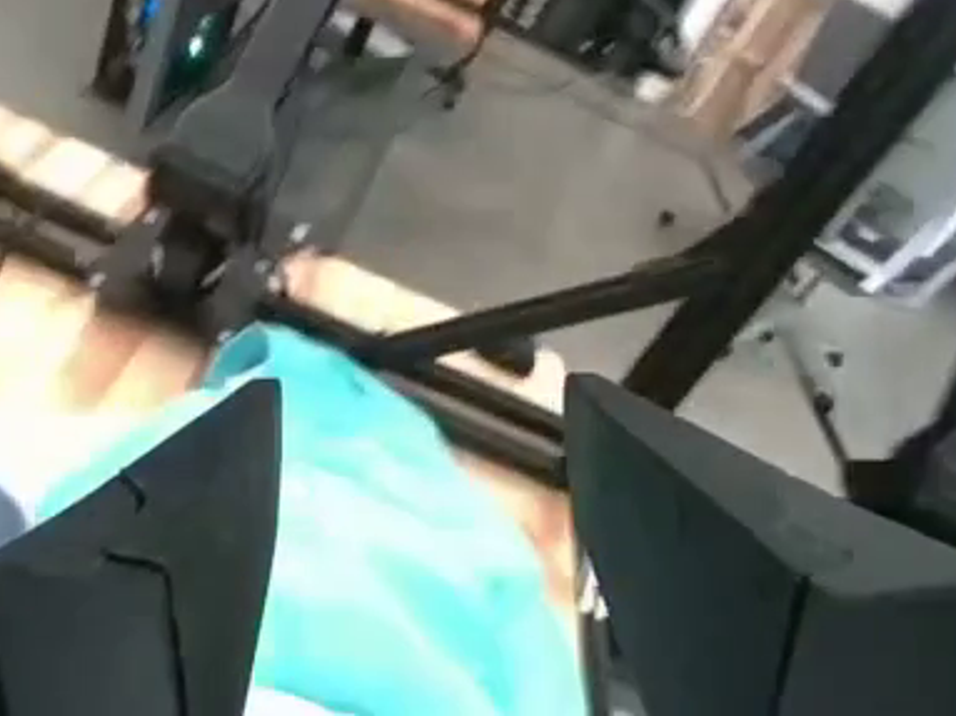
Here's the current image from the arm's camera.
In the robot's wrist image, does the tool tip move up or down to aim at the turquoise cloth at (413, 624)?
down

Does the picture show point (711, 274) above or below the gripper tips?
above

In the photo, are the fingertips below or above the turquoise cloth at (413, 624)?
above

